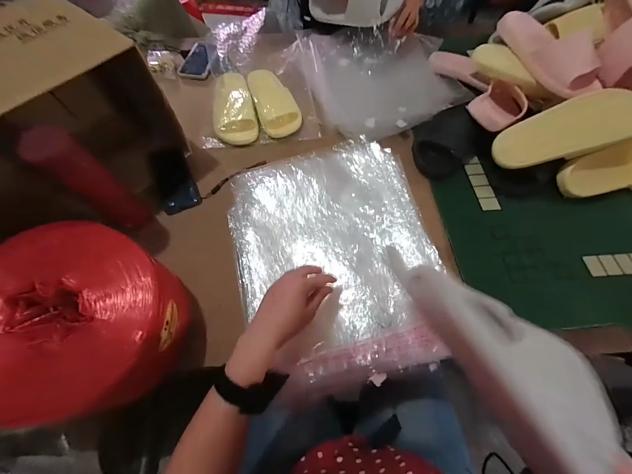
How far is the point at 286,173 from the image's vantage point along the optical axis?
1.849ft

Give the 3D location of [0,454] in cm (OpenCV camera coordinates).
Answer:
(-51.5, 35.6, 45.3)

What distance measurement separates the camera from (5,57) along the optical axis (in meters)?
0.438

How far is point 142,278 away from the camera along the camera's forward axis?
15.83 inches

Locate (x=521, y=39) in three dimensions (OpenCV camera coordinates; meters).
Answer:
(0.447, -0.430, 0.603)

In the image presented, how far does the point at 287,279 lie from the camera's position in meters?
0.398

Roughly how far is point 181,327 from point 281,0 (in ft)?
7.705

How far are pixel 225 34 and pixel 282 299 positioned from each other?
76.1 centimetres

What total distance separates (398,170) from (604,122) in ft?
1.173

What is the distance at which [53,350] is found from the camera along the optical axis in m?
0.366

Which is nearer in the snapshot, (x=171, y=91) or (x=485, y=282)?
(x=485, y=282)

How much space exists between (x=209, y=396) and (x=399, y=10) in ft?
3.170

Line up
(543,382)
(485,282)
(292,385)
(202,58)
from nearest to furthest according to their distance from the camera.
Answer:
(543,382) → (292,385) → (485,282) → (202,58)

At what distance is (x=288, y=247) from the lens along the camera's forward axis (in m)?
0.511

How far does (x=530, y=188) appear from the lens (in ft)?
1.939

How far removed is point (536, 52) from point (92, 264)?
92.0cm

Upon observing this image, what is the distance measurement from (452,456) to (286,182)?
0.593 m

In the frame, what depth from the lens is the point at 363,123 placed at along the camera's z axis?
2.207ft

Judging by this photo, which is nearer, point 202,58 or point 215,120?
point 215,120

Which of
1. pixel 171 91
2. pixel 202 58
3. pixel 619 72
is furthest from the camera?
pixel 202 58

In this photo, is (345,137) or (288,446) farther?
(345,137)

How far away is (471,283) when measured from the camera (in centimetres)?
51.4

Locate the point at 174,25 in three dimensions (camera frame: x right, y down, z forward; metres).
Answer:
(-0.537, -0.801, 1.049)
